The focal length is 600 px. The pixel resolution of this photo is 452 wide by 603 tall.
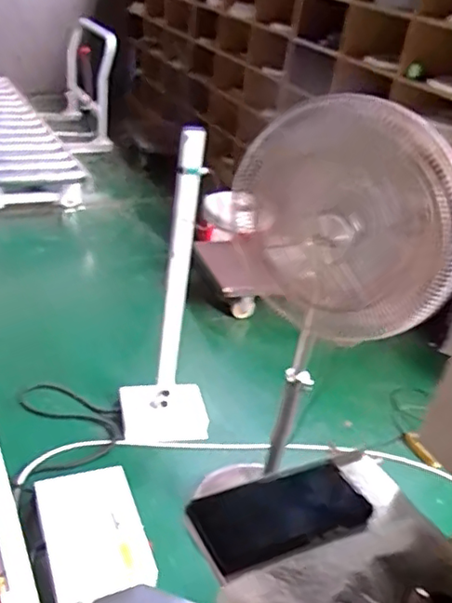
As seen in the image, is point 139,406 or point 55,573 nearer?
point 55,573

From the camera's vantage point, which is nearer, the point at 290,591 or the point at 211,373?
the point at 290,591

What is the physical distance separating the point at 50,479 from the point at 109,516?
250 millimetres

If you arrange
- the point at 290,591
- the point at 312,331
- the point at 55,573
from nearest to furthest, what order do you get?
1. the point at 290,591
2. the point at 312,331
3. the point at 55,573

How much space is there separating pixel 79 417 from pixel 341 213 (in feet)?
4.758

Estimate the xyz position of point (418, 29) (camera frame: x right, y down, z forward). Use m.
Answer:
(0.756, -1.058, 2.535)

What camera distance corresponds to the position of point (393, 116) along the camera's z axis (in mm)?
1136

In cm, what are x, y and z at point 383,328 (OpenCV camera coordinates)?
(33.3, 5.9, 128.2)

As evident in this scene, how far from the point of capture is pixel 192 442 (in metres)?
2.116

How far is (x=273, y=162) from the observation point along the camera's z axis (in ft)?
4.224

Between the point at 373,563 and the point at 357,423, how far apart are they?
197.2 cm

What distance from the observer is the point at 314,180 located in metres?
1.251

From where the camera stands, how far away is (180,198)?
1812mm

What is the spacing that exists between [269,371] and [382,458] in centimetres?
55.7

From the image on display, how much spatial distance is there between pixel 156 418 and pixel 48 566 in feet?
2.236

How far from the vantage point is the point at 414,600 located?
0.429 metres

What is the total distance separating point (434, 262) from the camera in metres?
1.214

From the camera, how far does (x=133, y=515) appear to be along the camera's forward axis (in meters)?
1.662

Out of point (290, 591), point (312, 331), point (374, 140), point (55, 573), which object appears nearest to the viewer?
point (290, 591)

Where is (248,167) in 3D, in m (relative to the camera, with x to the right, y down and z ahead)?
(0.047, -0.280, 1.313)

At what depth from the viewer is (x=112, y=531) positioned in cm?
163.3

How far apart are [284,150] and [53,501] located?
117.2 cm
